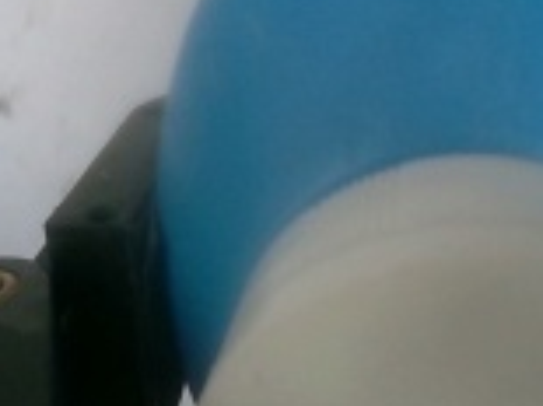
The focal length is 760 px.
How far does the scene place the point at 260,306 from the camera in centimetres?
5.9

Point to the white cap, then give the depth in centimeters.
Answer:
(495, 369), 5.0 centimeters

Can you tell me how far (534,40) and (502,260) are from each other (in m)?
0.028

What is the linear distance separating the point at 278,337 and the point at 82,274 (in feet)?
0.104

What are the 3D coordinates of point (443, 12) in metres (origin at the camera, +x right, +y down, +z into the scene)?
(0.017, -0.019, 0.073)

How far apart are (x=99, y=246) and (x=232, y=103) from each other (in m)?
0.020

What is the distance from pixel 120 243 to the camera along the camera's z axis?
79mm

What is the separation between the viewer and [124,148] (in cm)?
9.5

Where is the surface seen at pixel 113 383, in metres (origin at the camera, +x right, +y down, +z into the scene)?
(-0.016, 0.019, 0.084)

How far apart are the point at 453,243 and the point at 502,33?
0.088 feet

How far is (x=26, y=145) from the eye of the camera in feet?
1.062

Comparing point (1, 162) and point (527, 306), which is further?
point (1, 162)

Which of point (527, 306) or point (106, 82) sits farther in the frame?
point (106, 82)

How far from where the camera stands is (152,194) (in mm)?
88

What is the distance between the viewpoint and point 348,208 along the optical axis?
0.210 feet

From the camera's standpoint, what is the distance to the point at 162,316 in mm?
86

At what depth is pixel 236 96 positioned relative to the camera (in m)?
0.080

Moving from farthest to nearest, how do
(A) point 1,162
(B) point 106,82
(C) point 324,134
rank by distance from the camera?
(A) point 1,162
(B) point 106,82
(C) point 324,134
